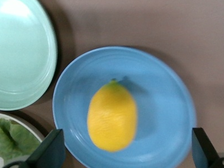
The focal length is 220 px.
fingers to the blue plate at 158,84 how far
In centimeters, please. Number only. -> 12.7
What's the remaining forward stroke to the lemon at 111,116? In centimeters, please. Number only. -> 9.1
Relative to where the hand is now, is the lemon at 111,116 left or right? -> left
